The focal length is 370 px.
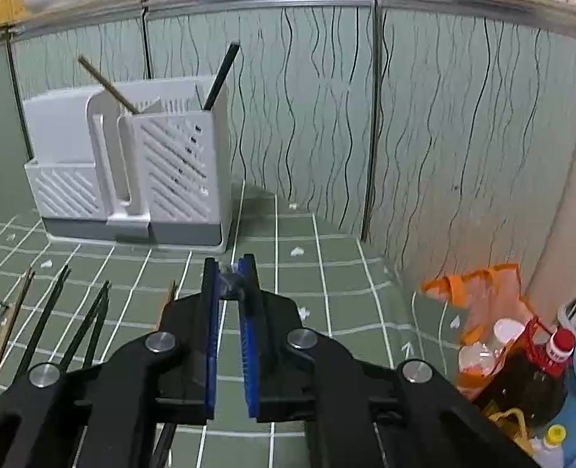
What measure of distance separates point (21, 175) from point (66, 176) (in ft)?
2.302

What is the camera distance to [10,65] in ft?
2.321

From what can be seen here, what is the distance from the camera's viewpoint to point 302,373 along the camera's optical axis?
0.082 metres

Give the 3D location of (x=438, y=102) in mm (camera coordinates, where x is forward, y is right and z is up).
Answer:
(585, 270, 216)

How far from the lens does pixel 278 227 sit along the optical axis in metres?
0.471

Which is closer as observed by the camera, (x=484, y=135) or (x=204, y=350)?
(x=204, y=350)

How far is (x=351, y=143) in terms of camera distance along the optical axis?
2.209 feet

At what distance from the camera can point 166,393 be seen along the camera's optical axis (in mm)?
72

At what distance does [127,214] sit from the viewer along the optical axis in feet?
1.304

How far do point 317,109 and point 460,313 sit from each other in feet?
1.431

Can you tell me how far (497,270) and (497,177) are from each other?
178 mm

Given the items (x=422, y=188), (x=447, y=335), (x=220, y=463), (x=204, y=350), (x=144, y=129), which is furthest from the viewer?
(x=422, y=188)

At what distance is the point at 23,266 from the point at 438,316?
1.575ft

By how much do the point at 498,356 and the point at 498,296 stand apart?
14.4 cm

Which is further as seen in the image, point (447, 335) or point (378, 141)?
point (378, 141)

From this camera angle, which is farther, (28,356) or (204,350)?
(28,356)

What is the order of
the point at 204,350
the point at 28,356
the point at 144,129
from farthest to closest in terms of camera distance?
1. the point at 144,129
2. the point at 28,356
3. the point at 204,350

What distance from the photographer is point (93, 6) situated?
0.601 m

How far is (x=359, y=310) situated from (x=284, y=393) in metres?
0.282

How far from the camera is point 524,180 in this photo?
2.052 feet

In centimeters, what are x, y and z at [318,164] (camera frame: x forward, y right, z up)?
(71.1, 6.0, 13.1)

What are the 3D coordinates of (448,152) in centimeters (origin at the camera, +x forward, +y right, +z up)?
(62.9, 29.9, 13.7)

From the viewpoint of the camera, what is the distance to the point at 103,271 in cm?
37.7
